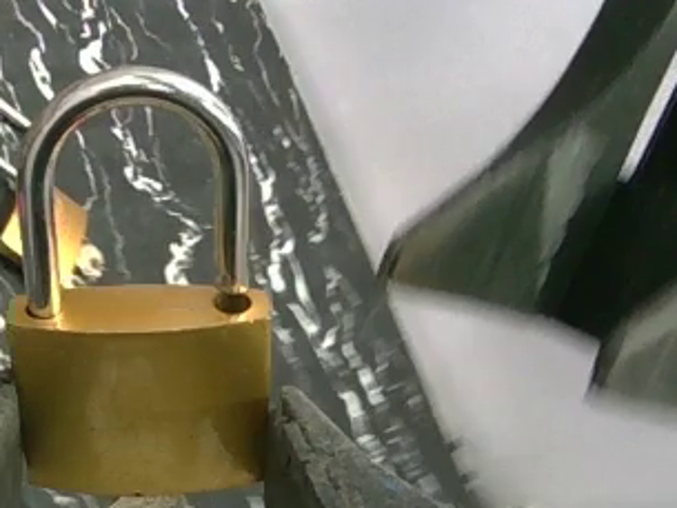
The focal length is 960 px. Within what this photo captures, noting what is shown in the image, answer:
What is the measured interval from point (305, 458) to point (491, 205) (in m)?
0.149

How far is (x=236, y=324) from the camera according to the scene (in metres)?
0.130

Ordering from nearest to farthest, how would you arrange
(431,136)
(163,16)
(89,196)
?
(89,196)
(163,16)
(431,136)

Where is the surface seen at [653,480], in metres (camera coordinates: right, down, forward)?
(0.243, 0.180, 0.809)

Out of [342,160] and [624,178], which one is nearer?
[624,178]

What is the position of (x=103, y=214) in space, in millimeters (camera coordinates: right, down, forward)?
(-143, -24, 570)

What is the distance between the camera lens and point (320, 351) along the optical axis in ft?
2.317

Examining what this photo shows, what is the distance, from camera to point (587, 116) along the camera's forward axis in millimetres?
265

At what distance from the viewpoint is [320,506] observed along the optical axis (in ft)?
0.311

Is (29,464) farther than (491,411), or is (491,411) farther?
(491,411)

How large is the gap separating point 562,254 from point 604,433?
0.580 meters

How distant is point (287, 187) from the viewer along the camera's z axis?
29.58 inches

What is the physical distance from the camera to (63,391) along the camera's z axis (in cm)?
12.9

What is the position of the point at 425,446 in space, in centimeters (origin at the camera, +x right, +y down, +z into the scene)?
(6.5, 15.3, 78.1)

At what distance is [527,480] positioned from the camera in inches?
33.71

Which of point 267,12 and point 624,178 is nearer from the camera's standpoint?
point 624,178

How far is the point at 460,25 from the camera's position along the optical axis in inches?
31.39

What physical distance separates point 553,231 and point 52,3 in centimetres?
43.8

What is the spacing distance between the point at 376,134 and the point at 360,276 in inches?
5.21

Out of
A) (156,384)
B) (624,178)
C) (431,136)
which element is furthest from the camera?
(431,136)

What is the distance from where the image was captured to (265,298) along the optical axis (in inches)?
5.38

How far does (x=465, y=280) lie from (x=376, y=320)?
21.19 inches

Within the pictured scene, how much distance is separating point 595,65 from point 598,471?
24.13 inches
